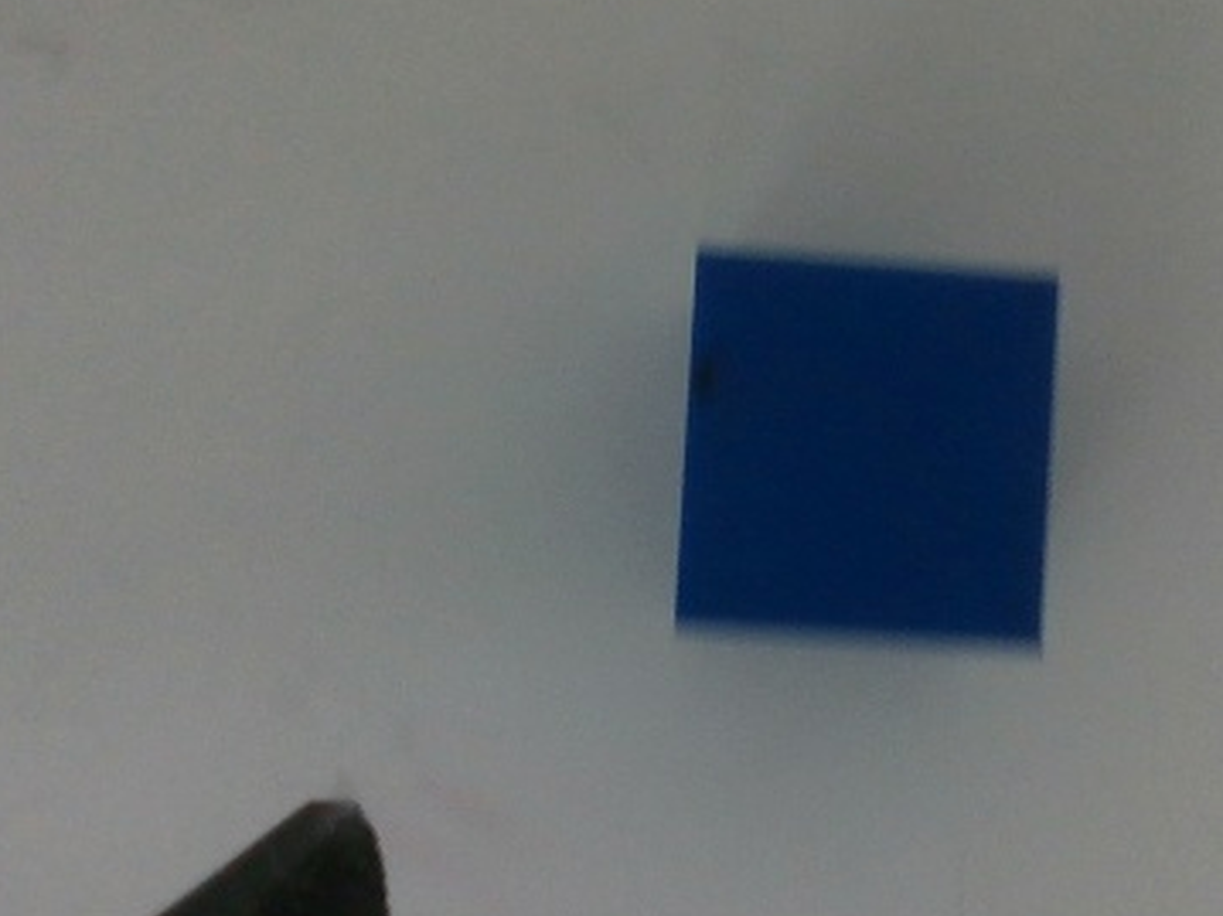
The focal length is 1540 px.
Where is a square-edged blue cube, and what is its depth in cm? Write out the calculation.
Pixel: (867, 440)
Edges: (857, 628), (879, 267)
Size in pixels = √((879 - 857)² + (628 - 267)²) = 362 px
Actual size ≈ 4.9 cm
Distance from the camera = focal length · actual size / size in pixels = 1540 · 4.9 / 362 = 20.8 cm
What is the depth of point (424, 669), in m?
0.25
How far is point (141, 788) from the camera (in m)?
0.25
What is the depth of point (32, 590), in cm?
25.1
